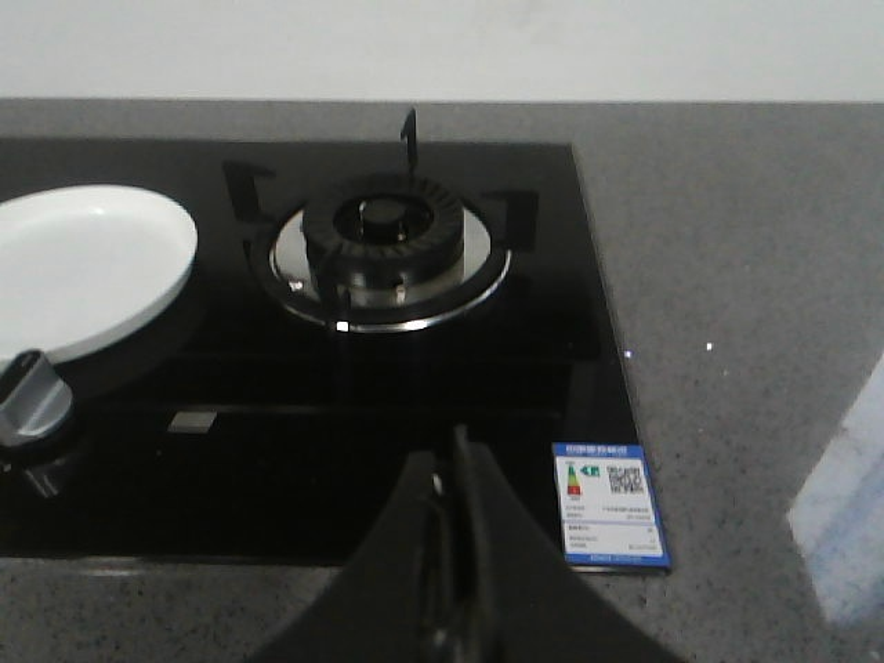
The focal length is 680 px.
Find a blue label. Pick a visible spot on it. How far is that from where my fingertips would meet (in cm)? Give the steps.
Where the fingertips would meet: pixel (455, 502), depth ≈ 11.7 cm
Blue label: pixel (608, 504), depth ≈ 32.7 cm
Forward = object depth - fingertip depth = 32.7 - 11.7 = 21.0 cm
Right of the fingertips ≈ 7.9 cm
Down from the fingertips ≈ 5.9 cm
Total distance = √(forward² + right² + down²) = √(21.0² + 7.9² + 5.9²) = 23.2 cm
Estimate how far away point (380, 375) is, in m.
0.392
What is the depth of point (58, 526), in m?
0.322
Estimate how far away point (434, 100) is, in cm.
68.7
